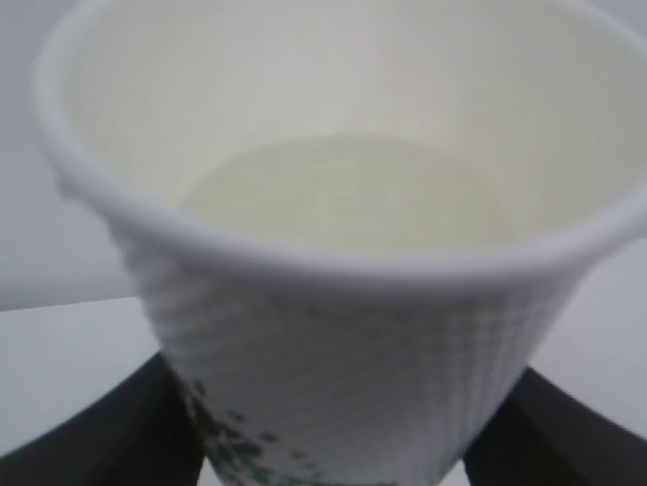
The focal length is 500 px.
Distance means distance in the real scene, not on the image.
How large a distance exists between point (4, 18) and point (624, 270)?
397mm

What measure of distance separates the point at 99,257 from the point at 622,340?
0.323 m

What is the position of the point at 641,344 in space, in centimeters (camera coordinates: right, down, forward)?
(18.8, 7.0, 29.7)

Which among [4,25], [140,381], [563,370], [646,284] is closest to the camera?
[140,381]

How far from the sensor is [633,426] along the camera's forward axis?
252mm

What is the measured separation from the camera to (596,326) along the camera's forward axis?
0.309m

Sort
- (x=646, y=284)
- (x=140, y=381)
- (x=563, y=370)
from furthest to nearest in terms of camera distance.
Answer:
(x=646, y=284), (x=563, y=370), (x=140, y=381)

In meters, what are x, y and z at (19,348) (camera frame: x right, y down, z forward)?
(-0.169, 0.068, 0.279)

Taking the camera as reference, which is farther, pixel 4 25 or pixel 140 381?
pixel 4 25

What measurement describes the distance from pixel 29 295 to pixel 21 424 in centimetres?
10.4

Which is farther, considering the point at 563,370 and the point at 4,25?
the point at 563,370

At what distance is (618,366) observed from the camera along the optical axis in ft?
0.932

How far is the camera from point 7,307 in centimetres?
32.5

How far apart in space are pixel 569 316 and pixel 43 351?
31.2cm

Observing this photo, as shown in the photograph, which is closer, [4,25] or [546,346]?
[4,25]

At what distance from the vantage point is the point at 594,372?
0.280 m

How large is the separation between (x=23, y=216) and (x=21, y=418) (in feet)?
0.365

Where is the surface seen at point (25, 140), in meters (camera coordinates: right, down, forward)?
(-0.154, -0.045, 0.259)

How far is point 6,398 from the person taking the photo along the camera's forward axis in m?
0.252

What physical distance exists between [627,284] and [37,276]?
1.270ft

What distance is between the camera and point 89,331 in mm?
292

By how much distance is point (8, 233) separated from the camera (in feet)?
0.957

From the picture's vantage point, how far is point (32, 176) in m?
0.273
